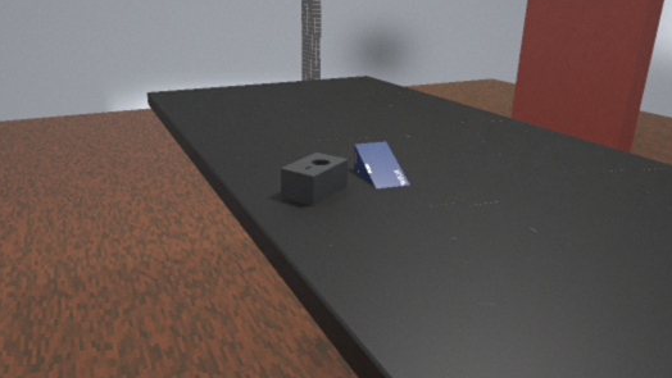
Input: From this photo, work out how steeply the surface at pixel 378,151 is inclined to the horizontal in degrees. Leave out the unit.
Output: 25
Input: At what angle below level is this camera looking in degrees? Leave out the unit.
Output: 22
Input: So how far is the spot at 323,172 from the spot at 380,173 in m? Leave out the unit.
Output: 0.09
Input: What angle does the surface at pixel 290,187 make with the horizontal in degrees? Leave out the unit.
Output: 90
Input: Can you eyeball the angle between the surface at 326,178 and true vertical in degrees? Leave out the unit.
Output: 1
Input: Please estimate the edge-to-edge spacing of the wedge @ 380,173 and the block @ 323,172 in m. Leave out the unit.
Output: 0.03
